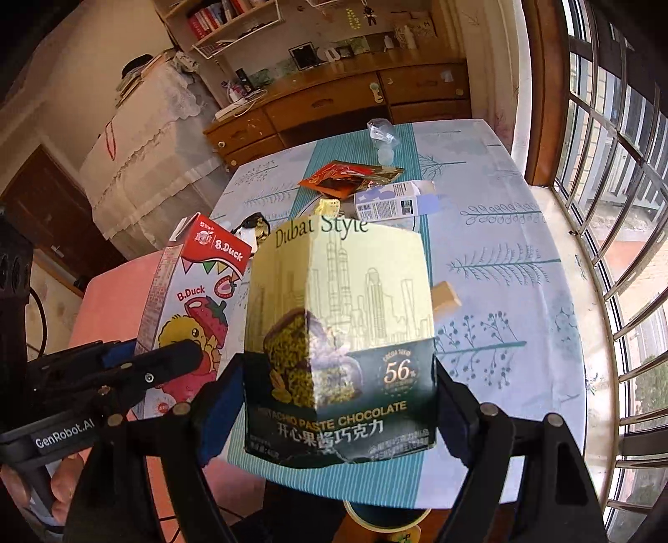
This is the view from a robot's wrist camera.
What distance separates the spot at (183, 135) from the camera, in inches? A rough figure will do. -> 37 inches
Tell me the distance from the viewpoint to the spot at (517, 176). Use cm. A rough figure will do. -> 31 centimetres
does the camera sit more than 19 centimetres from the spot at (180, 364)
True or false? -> False
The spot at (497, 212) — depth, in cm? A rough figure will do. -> 29 centimetres
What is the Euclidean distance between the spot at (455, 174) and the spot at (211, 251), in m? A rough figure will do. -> 0.38 metres
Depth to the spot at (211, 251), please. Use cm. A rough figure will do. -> 14 centimetres
